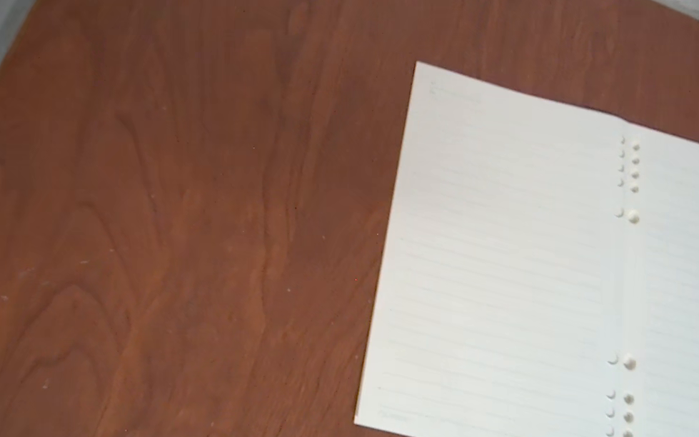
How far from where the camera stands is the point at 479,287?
0.29 meters

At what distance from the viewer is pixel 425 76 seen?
12.58 inches

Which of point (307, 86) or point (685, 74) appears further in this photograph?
point (685, 74)

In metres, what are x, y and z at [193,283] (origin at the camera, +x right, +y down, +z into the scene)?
(-0.087, 0.034, 0.265)

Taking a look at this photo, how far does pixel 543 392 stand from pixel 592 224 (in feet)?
0.34

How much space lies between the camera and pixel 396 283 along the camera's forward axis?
28.2 centimetres

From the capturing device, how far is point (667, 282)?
0.31m

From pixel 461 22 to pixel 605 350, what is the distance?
0.22 meters

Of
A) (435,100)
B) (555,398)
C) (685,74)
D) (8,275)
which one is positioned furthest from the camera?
(685,74)

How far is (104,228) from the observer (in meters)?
0.27

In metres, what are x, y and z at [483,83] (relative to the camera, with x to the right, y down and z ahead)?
(0.091, -0.086, 0.326)

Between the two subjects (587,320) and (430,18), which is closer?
(587,320)

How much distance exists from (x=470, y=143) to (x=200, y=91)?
17.4cm

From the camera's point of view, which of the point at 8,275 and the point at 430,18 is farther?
the point at 430,18

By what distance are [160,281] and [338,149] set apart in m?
0.13

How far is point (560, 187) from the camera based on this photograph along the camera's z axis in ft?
1.03

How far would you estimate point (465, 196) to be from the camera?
0.992ft

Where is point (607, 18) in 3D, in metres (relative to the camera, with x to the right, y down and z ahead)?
(0.192, -0.139, 0.358)

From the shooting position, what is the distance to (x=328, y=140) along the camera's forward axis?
29.8cm

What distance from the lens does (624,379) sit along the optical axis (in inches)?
11.41

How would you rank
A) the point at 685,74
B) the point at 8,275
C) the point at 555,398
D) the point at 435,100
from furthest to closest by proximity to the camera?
the point at 685,74 > the point at 435,100 > the point at 555,398 > the point at 8,275

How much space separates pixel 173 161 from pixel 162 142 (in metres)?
0.01

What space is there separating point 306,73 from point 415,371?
183 mm
